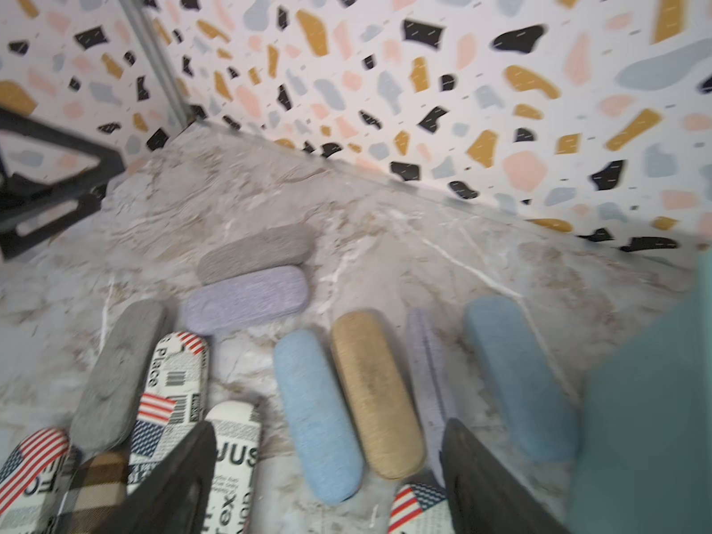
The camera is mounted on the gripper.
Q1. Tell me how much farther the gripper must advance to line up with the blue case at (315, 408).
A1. 14.9 cm more.

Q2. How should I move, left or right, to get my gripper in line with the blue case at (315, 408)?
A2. Left.

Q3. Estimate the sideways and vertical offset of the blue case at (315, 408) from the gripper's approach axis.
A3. The gripper should go 1.5 cm to the left and 16.8 cm down.

